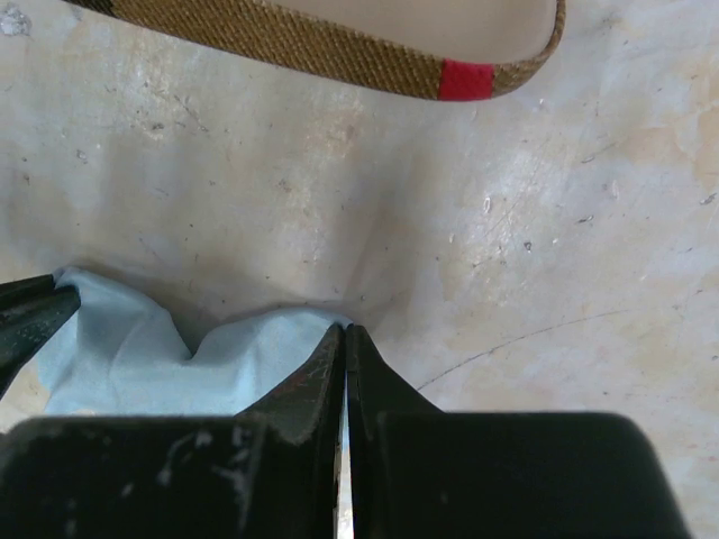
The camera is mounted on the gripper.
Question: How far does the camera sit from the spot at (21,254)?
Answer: approximately 0.154 m

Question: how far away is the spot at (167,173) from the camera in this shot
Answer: approximately 0.137 m

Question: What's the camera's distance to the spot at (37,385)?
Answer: approximately 0.176 m

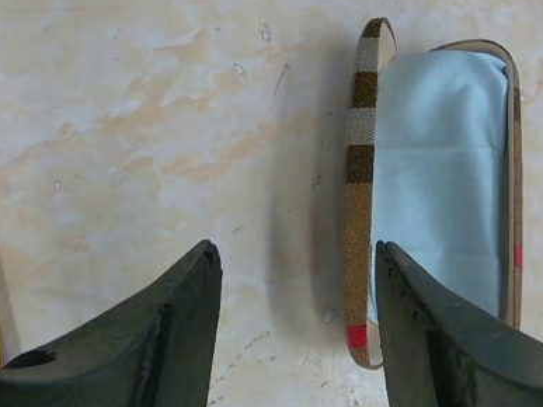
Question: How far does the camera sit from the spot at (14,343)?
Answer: approximately 0.236 m

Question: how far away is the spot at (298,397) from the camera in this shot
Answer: approximately 0.263 m

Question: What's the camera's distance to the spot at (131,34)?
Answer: approximately 0.264 m

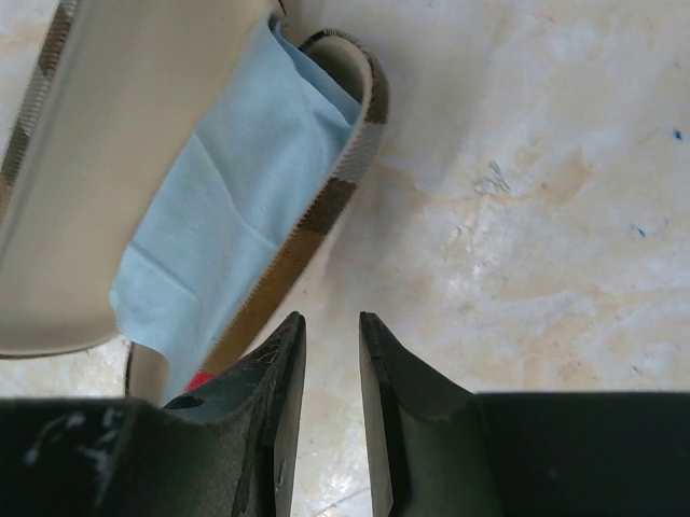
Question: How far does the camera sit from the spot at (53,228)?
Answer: approximately 0.139 m

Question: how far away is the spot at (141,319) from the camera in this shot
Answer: approximately 0.172 m

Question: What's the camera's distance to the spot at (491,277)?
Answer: approximately 0.166 m

